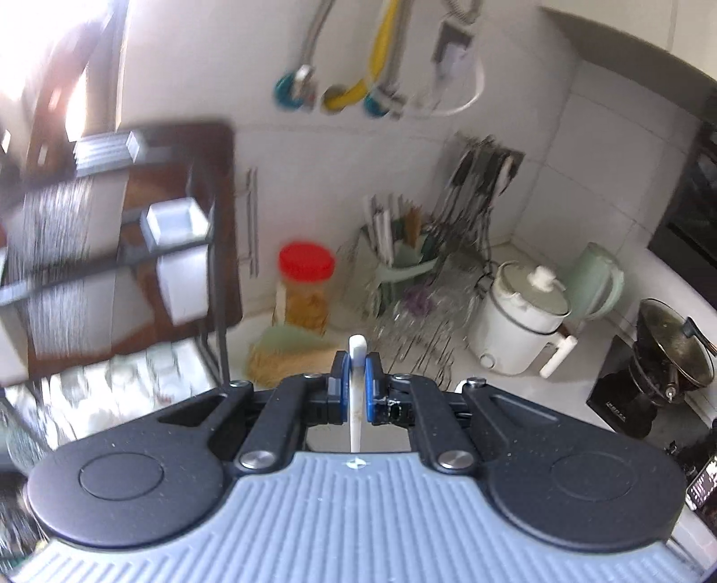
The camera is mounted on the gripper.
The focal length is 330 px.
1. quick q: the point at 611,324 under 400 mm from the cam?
No
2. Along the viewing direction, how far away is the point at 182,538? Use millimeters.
Roughly 37 mm
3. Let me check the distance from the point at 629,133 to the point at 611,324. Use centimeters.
Roughly 66.6 cm
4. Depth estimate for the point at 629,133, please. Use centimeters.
Roughly 75.3 cm
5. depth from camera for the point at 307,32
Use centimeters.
Roughly 35.8 cm
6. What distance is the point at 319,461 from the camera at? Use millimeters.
Roughly 62 mm
